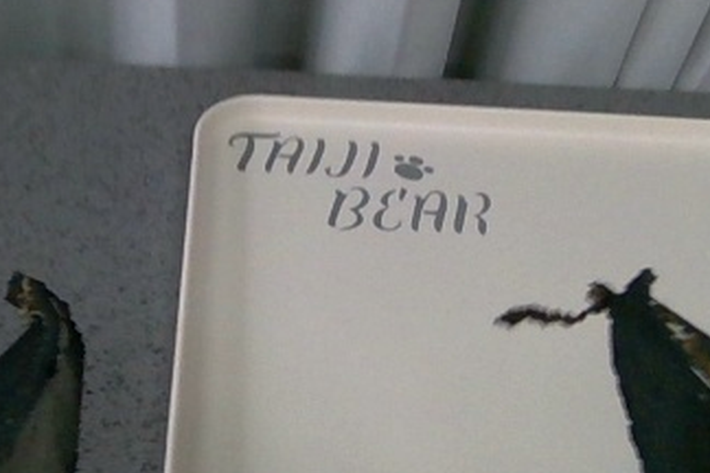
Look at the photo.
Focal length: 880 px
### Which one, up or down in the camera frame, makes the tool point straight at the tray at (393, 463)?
down

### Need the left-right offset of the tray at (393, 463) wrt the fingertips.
0.043 m to the right

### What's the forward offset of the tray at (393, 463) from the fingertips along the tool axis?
0.141 m

